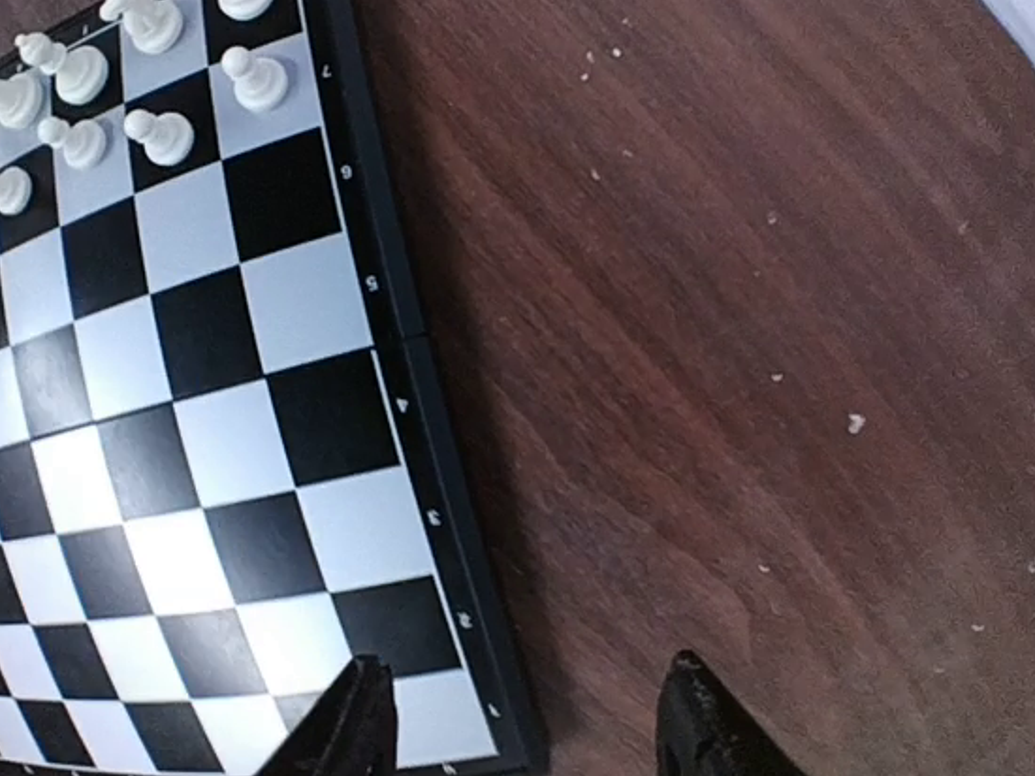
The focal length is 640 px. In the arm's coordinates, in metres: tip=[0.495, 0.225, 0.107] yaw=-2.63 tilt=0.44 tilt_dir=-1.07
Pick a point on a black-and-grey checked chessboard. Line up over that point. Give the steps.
Black-and-grey checked chessboard: at (185, 492)
Where the gripper would land: (522, 534)
Error right in the image: about -0.100 m
Error up in the image: about 0.014 m
Image right, in the arm's axes = (cos(yaw), sin(yaw)) = (cos(-2.63), sin(-2.63)) = (-0.872, -0.490)
Image up, in the arm's axes = (-sin(yaw), cos(yaw)) = (0.490, -0.872)
Move = error right * image right + error up * image up = -0.100 * (-0.872, -0.490) + 0.014 * (0.490, -0.872) = (0.094, 0.037) m
Target = tip + move = (0.495, 0.225) + (0.094, 0.037) = (0.589, 0.262) m
Length of the move = sqrt(0.094^2 + 0.037^2) = 0.101 m
Lined up already (within 0.02 m)? 0.101 >= 0.02, so no
